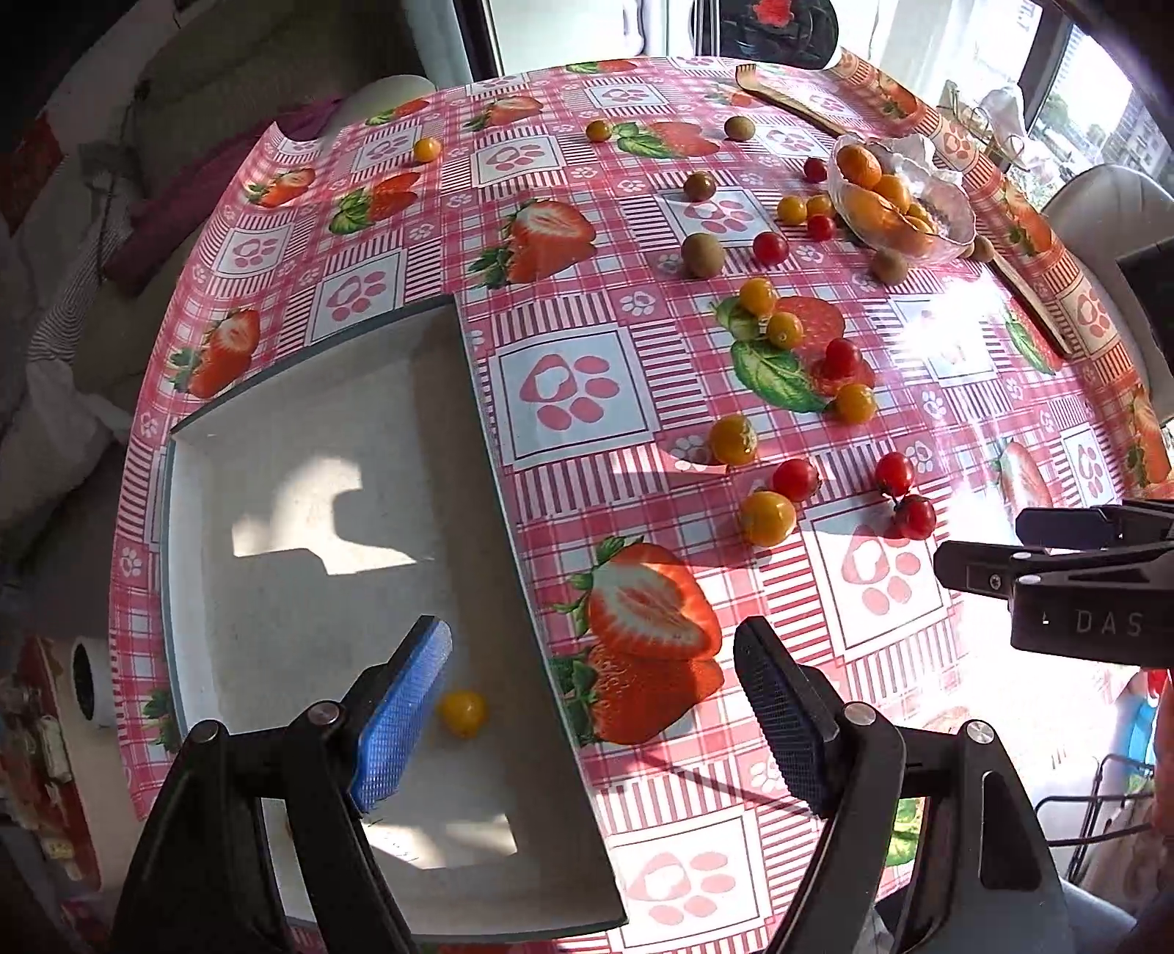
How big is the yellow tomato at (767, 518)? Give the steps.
Physical span: about 2.4 cm
Endpoints: (767, 490), (767, 547)
Span in pixels = 547 - 490 = 57 px
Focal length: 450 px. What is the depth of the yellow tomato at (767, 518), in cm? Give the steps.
Depth = focal length * physical span / span in pixels = 450 * 2.4 / 57 = 18.9 cm
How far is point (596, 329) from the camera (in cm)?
23.2
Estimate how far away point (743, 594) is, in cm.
18.7
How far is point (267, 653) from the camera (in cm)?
18.4
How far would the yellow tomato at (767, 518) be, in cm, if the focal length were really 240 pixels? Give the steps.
Depth = focal length * physical span / span in pixels = 240 * 2.4 / 57 = 10.1 cm
